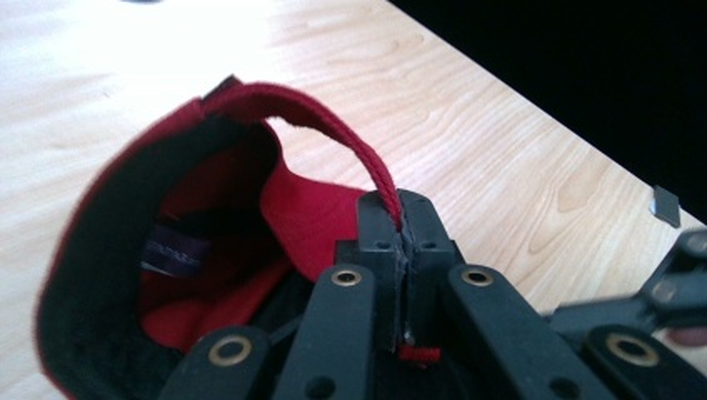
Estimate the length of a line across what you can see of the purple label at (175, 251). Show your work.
Real size ≈ 1.7 cm
Endpoints: (168, 274), (181, 234)
Apparent size = √((181 − 168)² + (274 − 234)²) = 42 px
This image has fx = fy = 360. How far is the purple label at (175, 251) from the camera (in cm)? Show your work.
Depth = focal length × real size ÷ apparent size = 360 × 1.7 ÷ 42 = 14.6 cm
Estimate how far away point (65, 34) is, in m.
0.255
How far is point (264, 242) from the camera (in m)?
0.188
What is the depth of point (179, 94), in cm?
24.8
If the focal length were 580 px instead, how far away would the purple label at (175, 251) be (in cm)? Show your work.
Depth = focal length × real size ÷ apparent size = 580 × 1.7 ÷ 42 = 23.5 cm
